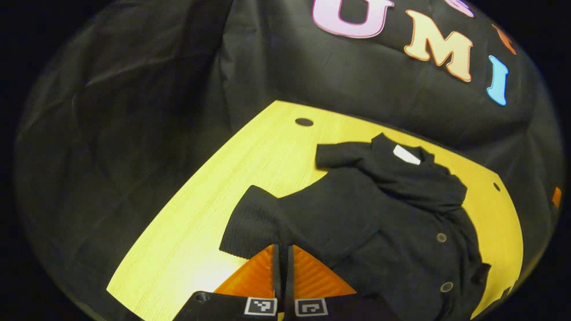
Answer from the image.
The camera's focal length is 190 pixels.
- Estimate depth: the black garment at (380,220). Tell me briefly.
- Roughly 22.5 cm.
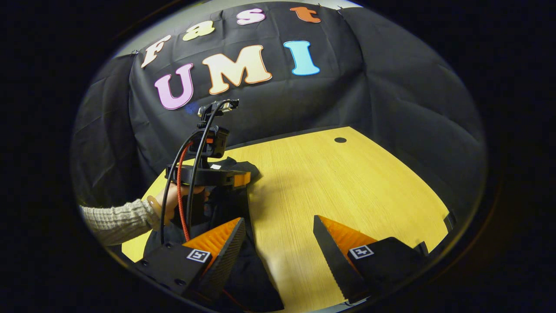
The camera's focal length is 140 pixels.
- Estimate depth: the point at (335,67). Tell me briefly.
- Roughly 56.3 cm.
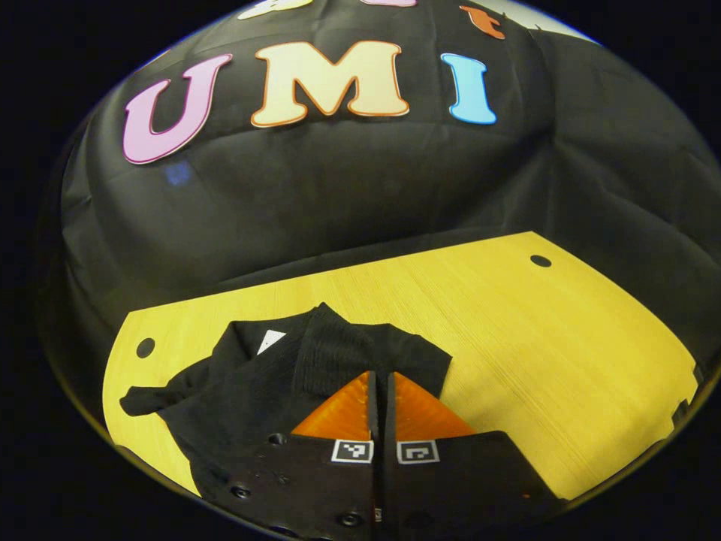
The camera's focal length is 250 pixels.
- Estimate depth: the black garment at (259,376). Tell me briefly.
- Roughly 21.7 cm.
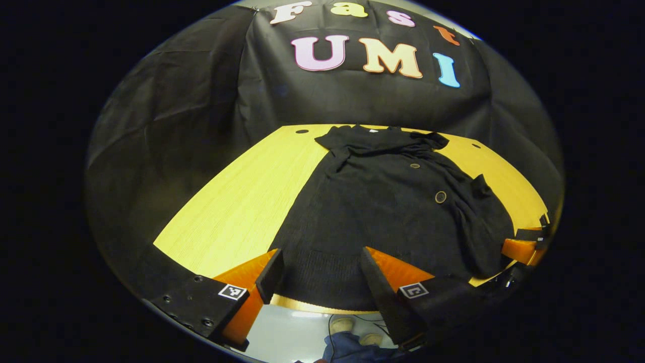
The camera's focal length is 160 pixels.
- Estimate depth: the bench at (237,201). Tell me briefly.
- Roughly 24.4 cm.
